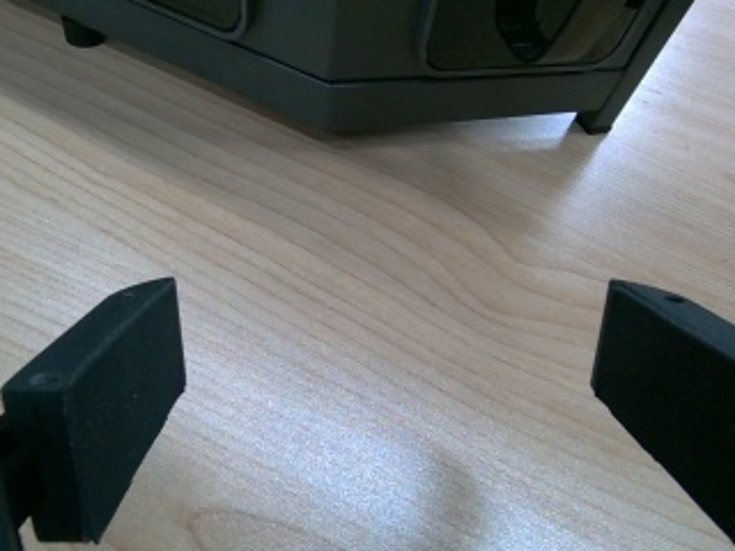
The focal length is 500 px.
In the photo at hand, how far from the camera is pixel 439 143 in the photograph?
16.9 cm

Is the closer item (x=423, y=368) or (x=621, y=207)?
(x=423, y=368)

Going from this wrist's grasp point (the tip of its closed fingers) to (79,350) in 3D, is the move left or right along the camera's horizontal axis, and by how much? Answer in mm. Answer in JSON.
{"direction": "left", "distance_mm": 39}

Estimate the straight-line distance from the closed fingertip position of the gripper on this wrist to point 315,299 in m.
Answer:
0.019

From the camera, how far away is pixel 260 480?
0.095 meters

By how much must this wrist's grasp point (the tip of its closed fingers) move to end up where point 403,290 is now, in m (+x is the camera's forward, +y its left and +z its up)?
(0.016, -0.005, 0.003)

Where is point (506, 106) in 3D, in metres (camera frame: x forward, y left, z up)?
(0.164, -0.045, 0.055)

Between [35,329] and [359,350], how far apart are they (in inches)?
2.81

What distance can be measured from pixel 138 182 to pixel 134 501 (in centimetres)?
8.4

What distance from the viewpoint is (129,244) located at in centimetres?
12.2

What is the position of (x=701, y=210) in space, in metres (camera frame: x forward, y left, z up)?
(0.172, -0.112, 0.022)

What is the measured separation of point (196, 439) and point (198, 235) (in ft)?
0.176

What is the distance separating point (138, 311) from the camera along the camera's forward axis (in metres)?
0.070

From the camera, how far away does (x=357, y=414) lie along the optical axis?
107 millimetres

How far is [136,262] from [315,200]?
0.051 m

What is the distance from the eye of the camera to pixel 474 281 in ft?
0.443

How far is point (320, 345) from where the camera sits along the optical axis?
0.378ft

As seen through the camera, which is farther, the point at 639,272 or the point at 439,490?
the point at 639,272

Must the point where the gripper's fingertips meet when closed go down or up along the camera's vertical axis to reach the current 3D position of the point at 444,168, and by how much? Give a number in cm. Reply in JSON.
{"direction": "up", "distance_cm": 4.1}

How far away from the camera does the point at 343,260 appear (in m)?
0.131

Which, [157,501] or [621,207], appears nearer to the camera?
[157,501]

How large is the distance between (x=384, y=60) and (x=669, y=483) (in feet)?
0.401

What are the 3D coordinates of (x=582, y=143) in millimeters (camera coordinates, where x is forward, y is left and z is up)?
(184, -77, 48)

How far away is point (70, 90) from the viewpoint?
0.154 m
